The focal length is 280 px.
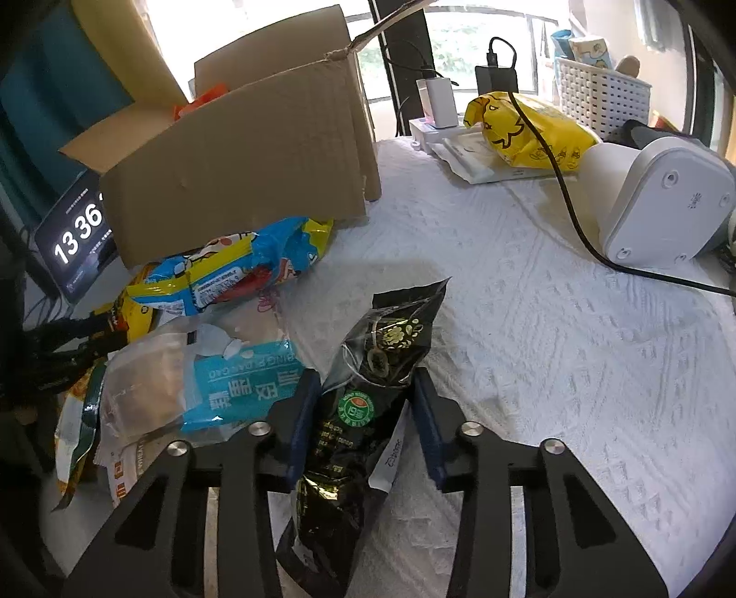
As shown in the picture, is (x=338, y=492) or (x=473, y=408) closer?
(x=338, y=492)

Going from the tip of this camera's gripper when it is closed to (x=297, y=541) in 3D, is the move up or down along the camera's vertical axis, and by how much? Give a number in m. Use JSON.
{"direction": "down", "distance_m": 0.047}

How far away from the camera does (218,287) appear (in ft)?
0.40

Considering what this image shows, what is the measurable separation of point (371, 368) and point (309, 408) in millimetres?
27

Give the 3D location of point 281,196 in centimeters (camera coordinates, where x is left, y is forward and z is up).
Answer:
(5.7, 18.3, 7.3)

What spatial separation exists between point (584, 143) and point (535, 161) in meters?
0.07

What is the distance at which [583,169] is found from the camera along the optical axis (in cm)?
13.3

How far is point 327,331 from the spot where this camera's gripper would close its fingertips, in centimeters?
4.2

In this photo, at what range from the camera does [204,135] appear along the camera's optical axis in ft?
0.52

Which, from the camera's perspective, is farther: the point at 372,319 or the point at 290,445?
the point at 372,319

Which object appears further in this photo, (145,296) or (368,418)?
(145,296)

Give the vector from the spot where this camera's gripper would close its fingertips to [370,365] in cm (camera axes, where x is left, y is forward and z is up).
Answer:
(-0.1, -2.5, 1.3)

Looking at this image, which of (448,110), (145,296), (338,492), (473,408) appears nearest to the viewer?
(338,492)

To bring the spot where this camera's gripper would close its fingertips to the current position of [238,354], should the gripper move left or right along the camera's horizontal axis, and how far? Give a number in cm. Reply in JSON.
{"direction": "left", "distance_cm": 5.9}

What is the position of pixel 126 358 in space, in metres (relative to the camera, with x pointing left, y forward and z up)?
(0.133, 0.115, -0.032)

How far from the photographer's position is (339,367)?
0.349 feet

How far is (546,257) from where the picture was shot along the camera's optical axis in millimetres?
152

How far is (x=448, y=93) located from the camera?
22.9 cm

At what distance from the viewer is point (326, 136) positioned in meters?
0.16

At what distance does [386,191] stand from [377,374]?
7.47 inches

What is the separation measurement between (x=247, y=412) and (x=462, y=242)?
0.16 m

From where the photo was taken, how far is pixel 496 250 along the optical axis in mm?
167

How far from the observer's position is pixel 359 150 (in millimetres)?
185

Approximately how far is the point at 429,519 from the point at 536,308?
11.7 cm

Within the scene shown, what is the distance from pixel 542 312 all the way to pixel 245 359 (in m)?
0.15

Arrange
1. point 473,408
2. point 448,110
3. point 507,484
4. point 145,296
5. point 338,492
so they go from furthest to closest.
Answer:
point 448,110, point 145,296, point 473,408, point 338,492, point 507,484

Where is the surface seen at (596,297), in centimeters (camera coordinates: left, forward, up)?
(-13.6, 12.5, 0.2)
